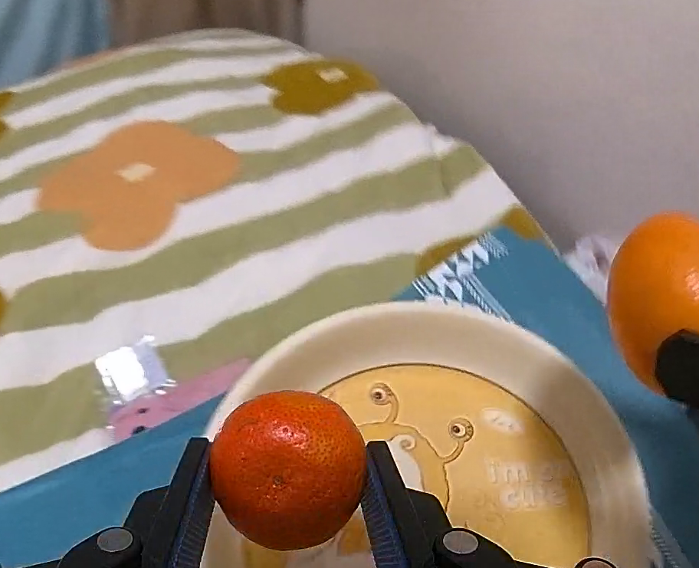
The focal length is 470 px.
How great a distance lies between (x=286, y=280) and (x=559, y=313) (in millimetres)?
314

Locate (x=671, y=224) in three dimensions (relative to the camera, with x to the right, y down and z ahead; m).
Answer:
(0.093, -0.019, 0.112)

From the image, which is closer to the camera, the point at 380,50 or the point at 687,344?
the point at 687,344

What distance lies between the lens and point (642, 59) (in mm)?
556

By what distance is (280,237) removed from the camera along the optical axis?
55.8 centimetres

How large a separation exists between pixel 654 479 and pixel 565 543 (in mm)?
79

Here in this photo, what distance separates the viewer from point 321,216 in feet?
1.919

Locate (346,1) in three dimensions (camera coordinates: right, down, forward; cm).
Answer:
(1.3, -69.5, 101.5)

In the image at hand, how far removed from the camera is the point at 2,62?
36.18 inches

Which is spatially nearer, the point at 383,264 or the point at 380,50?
the point at 383,264

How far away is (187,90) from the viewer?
76.7 centimetres

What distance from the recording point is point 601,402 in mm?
201

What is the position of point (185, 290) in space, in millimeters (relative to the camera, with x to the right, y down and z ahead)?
(-180, 5, 500)

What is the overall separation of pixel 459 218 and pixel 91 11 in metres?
1.144

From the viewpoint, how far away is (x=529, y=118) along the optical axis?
2.564ft

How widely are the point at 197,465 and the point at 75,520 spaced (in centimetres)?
12.9

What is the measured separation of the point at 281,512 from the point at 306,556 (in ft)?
0.324

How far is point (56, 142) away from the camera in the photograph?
2.105ft

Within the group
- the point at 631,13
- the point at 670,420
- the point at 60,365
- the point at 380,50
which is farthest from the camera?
the point at 380,50

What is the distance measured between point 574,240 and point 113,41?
3.997 ft

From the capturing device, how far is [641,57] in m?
0.556

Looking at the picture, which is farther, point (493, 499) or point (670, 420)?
point (670, 420)

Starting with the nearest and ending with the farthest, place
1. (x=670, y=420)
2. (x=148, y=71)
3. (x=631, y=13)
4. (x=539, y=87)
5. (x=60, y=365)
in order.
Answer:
(x=670, y=420)
(x=60, y=365)
(x=631, y=13)
(x=539, y=87)
(x=148, y=71)
